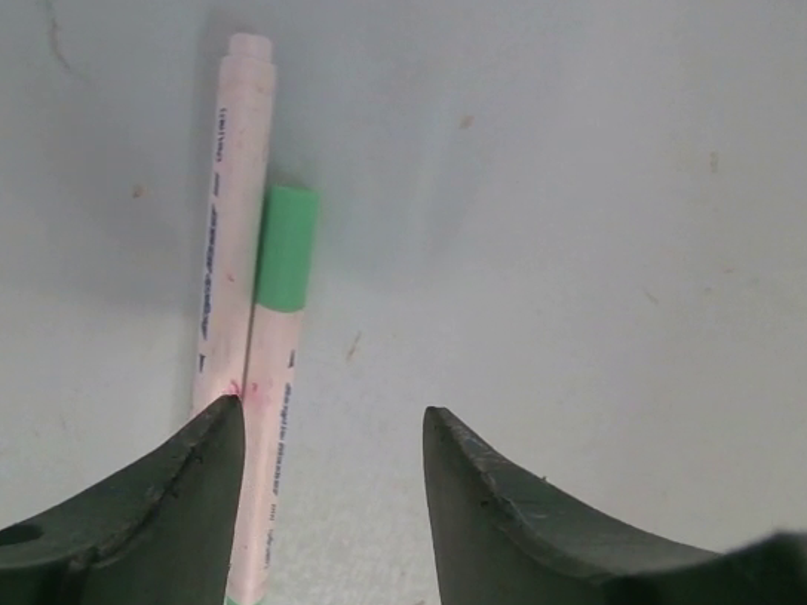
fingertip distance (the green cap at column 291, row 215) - 50 mm
